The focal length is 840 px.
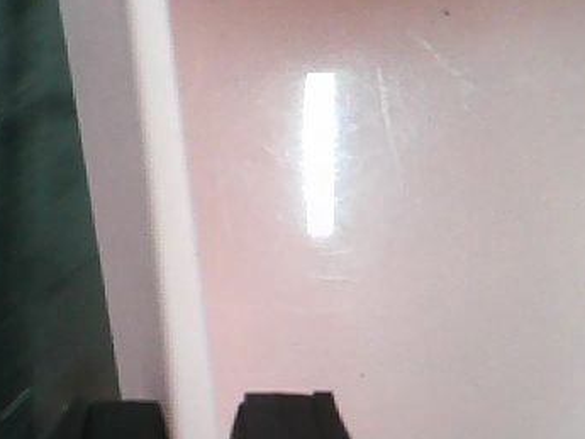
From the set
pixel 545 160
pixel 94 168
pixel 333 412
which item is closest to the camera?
pixel 333 412

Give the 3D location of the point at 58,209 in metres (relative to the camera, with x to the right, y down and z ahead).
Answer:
(-0.097, -0.004, 0.341)

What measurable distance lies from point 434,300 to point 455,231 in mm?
19

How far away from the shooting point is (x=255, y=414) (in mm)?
96

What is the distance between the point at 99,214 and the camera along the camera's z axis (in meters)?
0.19

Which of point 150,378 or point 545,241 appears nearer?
point 150,378

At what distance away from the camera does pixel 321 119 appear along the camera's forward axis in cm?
22.1

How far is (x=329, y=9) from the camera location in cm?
22.7

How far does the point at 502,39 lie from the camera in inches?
9.28

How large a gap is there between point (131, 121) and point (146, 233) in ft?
0.06

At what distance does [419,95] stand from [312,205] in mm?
42

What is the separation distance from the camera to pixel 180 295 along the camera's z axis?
105mm

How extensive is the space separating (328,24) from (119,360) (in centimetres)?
10.4

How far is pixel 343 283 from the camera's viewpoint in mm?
216

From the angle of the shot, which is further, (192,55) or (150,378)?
(192,55)

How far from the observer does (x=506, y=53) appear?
0.772ft

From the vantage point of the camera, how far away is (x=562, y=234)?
0.23 meters

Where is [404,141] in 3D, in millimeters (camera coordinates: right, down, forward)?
(29, -20, 225)

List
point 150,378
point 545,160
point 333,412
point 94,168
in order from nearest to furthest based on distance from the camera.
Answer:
point 333,412, point 150,378, point 94,168, point 545,160

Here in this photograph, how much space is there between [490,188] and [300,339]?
0.07 metres

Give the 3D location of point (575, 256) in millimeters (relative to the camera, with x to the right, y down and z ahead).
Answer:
(74, 10, 231)

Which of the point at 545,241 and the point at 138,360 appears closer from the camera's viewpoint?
the point at 138,360

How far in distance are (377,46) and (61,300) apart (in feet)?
0.54
